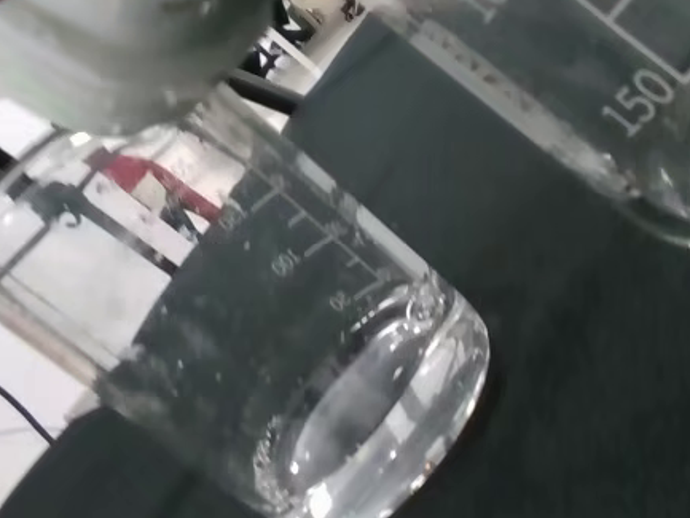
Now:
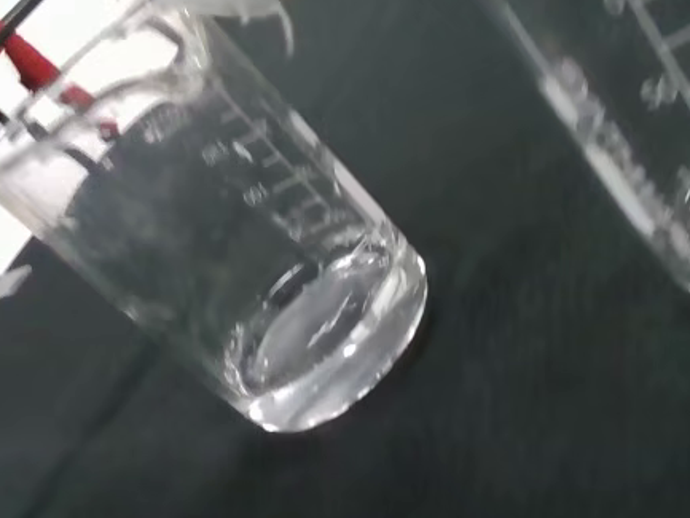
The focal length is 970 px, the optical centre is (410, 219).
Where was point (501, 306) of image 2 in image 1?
[574, 364]
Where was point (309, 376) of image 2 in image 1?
[352, 473]
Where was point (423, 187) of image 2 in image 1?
[486, 238]
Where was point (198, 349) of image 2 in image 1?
[212, 446]
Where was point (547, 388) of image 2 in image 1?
[634, 463]
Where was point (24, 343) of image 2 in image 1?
[98, 458]
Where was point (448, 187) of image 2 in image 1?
[513, 234]
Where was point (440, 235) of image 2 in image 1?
[505, 289]
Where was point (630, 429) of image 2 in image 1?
out of view
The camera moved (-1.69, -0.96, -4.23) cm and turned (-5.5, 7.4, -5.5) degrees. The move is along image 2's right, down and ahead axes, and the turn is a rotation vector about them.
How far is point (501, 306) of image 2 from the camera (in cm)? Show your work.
Same point in image 1: (574, 364)
Lens distortion: small
Corrected for the turn = (574, 364) rotated by (5.5, -7.4, 5.5) degrees = (436, 277)
Shift in x = 436 - 501 = -65 px
Pixels from centre = 436 - 410 = 26 px
Depth = (focal length * move right - pixels from centre * move ahead) / shift = (970 * (-1.69) - 26 * (-4.23)) / (-65) = (-1639.3 - (-109.98)) / (-65) = -1529.32 / (-65) = 23.5 cm
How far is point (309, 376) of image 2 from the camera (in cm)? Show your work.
Same point in image 1: (352, 473)
Lens distortion: small
Corrected for the turn = (352, 473) rotated by (5.5, -7.4, 5.5) degrees = (207, 367)
Shift in x = 207 - 309 = -102 px
Pixels from centre = 207 - 410 = -203 px
Depth = (focal length * move right - pixels from centre * move ahead) / shift = (970 * (-1.69) - (-203) * (-4.23)) / (-102) = (-1639.3 - 858.69) / (-102) = -2497.99 / (-102) = 24.5 cm
